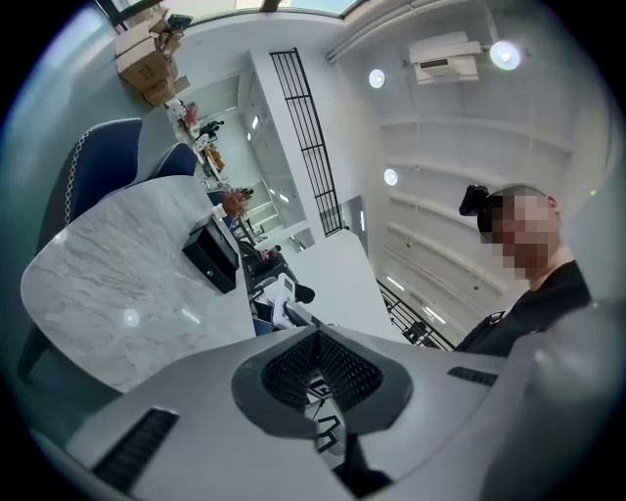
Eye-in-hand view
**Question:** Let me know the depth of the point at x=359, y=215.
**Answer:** 5.7 m

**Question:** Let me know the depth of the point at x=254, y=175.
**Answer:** 5.3 m

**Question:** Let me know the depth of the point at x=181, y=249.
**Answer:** 0.4 m

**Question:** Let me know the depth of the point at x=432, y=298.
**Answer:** 5.5 m

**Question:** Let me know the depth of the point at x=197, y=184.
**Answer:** 0.7 m

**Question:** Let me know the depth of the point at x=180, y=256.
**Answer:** 0.4 m

